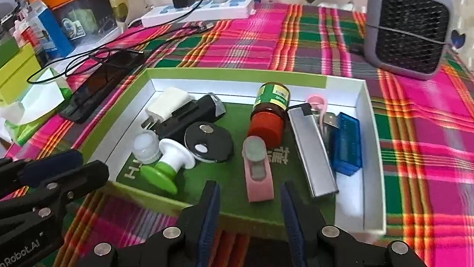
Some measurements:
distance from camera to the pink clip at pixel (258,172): 15.9cm
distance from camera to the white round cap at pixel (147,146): 18.9cm
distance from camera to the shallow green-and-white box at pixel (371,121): 16.8cm
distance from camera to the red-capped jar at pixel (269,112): 18.6cm
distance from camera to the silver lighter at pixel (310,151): 17.0cm
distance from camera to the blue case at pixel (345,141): 17.3cm
